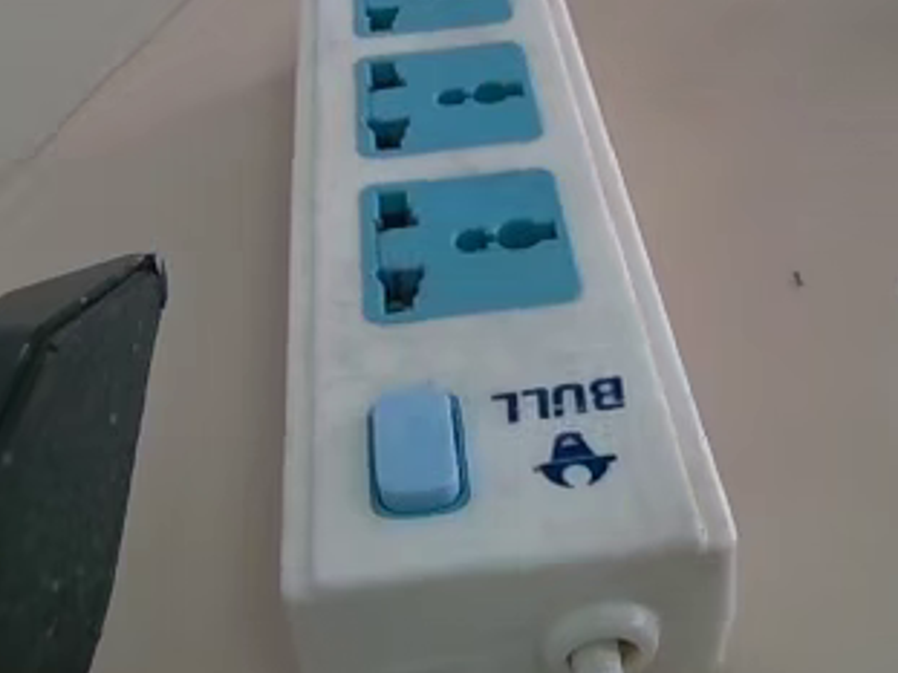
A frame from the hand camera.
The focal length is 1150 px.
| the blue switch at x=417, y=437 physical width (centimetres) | 1.2 |
